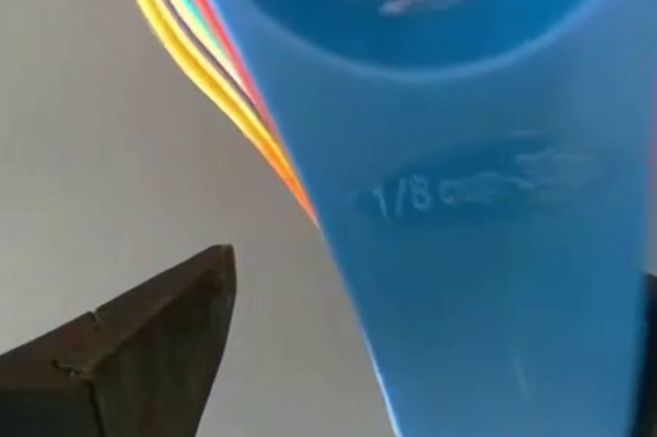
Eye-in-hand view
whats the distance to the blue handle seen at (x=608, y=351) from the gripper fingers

42 millimeters

